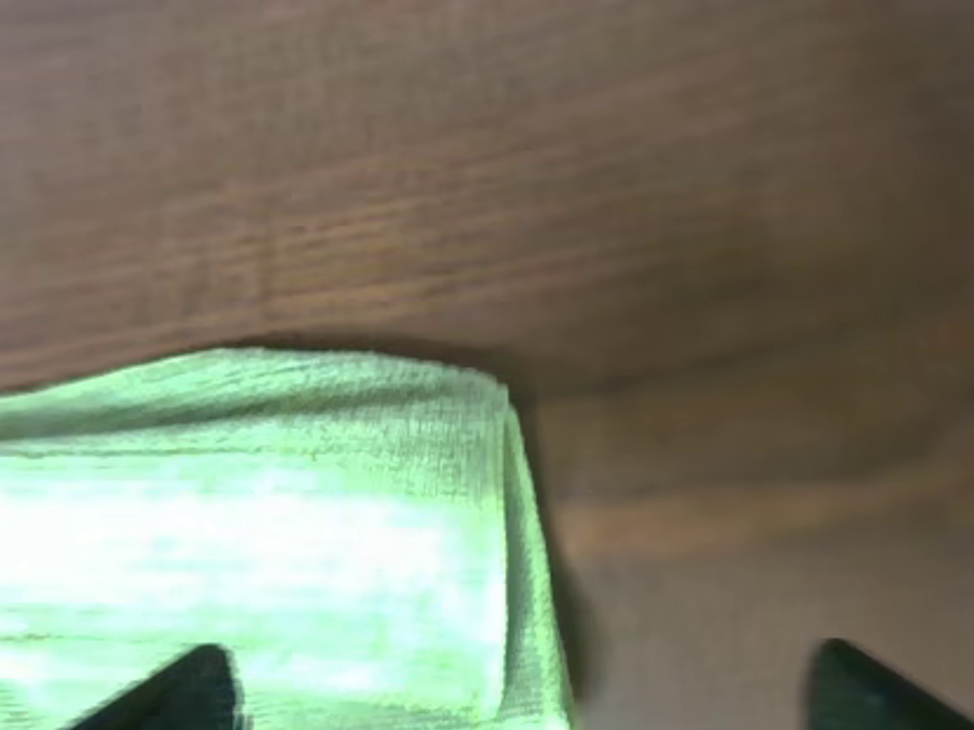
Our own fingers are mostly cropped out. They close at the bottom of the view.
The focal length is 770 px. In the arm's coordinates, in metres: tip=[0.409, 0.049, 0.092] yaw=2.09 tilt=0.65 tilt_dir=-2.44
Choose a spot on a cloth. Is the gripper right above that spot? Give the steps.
Cloth: pixel (264, 502)
Going straight down, the gripper lands at: (564, 644)
Error right in the image ≈ -0.072 m
Error up in the image ≈ 0.033 m
Image right, in the arm's axes = (cos(yaw), sin(yaw)) = (cos(2.09), sin(2.09)) = (-0.496, 0.868)
Image up, in the arm's axes = (-sin(yaw), cos(yaw)) = (-0.868, -0.496)
Move = error right × image right + error up × image up = -0.072 × (-0.496, 0.868) + 0.033 × (-0.868, -0.496) = (0.007, -0.079) m
Target = tip + move = (0.409, 0.049) + (0.007, -0.079) = (0.416, -0.030) m
Distance to move = √(0.007² + (-0.079)²) = 0.079 m
Lined up (within 0.02 m)? 0.079 ≥ 0.02, so no
